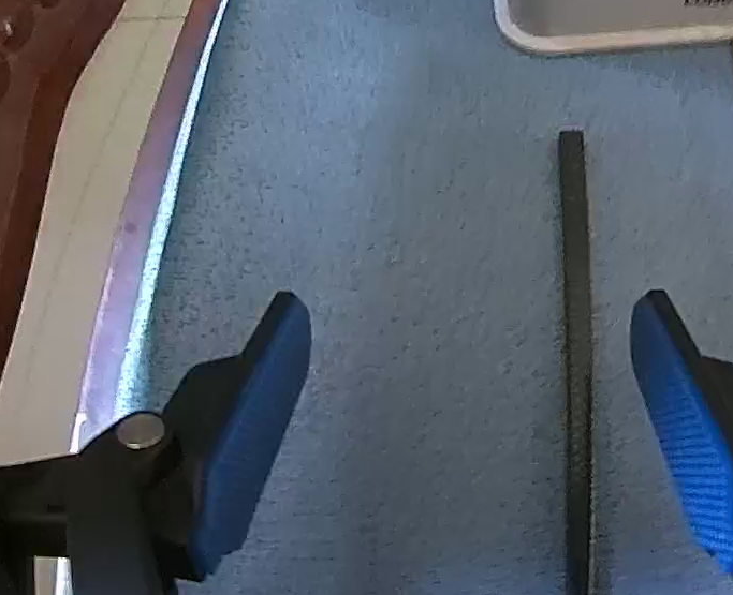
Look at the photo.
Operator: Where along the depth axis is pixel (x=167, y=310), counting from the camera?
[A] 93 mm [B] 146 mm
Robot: [B] 146 mm
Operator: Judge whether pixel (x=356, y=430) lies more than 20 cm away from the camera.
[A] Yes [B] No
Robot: [B] No
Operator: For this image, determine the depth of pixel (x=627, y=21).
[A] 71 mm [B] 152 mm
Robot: [B] 152 mm
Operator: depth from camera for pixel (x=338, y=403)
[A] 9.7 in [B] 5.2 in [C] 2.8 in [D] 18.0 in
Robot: [B] 5.2 in
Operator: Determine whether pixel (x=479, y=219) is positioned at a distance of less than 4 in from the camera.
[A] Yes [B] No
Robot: [B] No
